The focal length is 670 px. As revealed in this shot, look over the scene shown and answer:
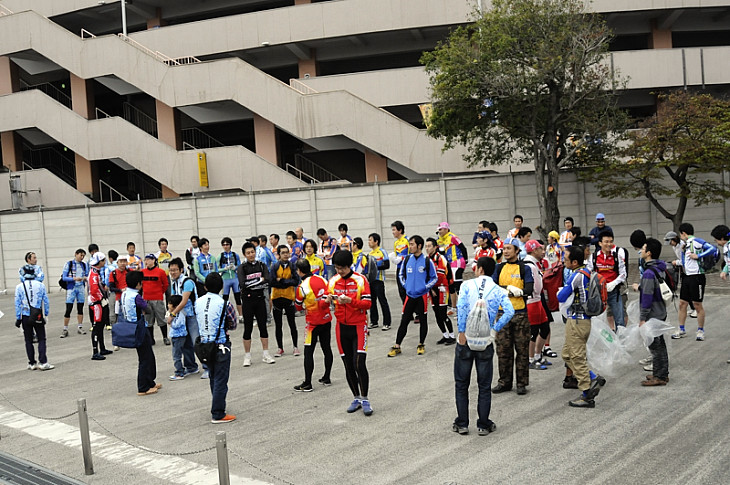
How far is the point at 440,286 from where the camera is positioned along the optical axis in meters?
11.5

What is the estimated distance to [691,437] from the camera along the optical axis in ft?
21.4

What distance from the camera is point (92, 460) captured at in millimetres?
6840

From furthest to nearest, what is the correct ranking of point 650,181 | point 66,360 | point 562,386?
point 650,181, point 66,360, point 562,386

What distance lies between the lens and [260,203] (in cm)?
2303

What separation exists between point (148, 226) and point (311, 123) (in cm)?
725

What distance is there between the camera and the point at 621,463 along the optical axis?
5.97m

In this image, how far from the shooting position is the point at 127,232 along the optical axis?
25000mm

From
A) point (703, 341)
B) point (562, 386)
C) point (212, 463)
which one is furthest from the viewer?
point (703, 341)

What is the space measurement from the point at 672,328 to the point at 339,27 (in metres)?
22.1

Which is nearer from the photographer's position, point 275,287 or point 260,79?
point 275,287

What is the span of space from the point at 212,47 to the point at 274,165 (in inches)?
269

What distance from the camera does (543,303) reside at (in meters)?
9.22

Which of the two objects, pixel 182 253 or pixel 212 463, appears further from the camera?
pixel 182 253

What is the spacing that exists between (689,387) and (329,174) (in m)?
23.6

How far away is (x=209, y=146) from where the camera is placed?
33.1 metres

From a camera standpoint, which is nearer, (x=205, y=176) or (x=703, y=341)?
(x=703, y=341)

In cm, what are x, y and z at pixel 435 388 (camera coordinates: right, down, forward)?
(94, 195, 889)

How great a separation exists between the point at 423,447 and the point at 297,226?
1644cm

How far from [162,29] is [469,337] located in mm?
27314

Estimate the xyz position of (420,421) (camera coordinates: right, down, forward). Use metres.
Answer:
(0.63, 2.03, 7.55)

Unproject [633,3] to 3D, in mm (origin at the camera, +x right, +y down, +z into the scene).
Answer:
(10417, -9273, 25828)

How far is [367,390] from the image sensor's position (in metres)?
8.07
